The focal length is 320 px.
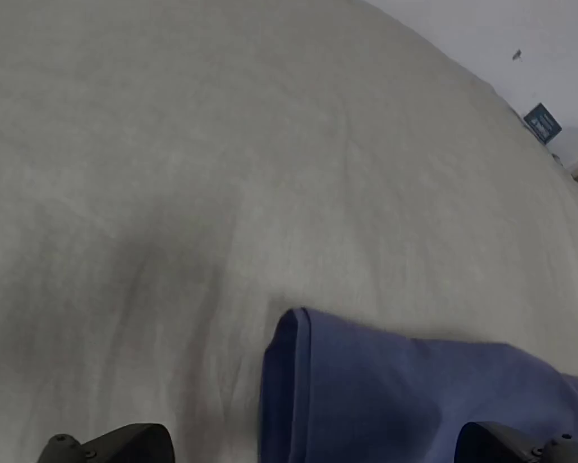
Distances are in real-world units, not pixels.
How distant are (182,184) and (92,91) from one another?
96 mm

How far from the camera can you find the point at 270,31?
0.30 meters

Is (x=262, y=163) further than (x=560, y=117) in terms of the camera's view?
No

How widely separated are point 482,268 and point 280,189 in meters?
0.20

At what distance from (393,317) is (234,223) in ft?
0.34

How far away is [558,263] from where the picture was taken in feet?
1.22

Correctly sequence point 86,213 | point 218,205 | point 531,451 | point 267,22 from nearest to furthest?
point 531,451 < point 86,213 < point 218,205 < point 267,22

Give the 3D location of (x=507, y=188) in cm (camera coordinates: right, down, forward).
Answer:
(31.3, -7.3, 39.0)

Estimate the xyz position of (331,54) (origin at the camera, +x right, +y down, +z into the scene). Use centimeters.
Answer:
(4.4, -20.3, 33.0)

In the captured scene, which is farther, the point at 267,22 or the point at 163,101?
the point at 267,22

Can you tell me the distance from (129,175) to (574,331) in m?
0.53

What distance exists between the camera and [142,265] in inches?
5.10

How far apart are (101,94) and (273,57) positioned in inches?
6.30

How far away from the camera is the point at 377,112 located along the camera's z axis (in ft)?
0.98

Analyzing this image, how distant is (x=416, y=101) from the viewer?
373 millimetres

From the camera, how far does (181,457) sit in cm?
9.4

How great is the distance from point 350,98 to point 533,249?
0.31 metres

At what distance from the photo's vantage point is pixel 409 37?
655 mm

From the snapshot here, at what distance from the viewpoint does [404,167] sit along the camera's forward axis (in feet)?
0.87

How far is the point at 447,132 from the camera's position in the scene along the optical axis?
1.209 feet

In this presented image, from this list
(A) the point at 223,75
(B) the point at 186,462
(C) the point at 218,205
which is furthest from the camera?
(A) the point at 223,75

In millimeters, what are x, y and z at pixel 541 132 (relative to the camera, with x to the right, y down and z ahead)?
(1003, -447, 992)

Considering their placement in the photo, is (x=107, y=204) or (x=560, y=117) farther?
(x=560, y=117)
